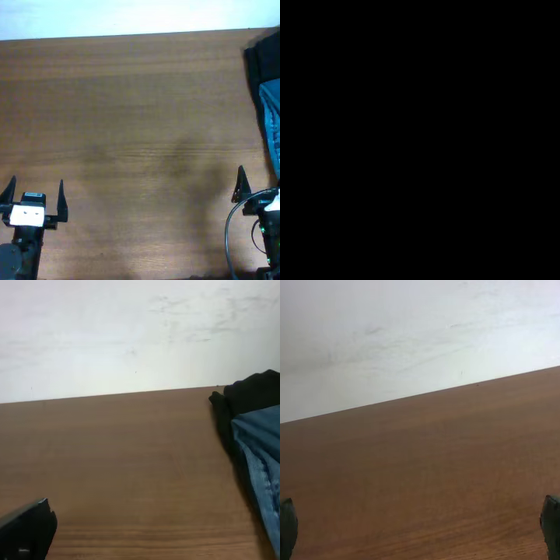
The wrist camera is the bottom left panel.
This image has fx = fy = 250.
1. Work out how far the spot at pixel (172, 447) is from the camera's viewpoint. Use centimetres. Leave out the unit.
40.9
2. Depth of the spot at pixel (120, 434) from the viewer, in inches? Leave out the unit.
18.3
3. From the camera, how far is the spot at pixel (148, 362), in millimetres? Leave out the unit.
597
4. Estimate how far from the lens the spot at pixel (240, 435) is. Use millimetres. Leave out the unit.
373
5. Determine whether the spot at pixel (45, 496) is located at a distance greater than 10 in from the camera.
yes
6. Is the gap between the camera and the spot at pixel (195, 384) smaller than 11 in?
no
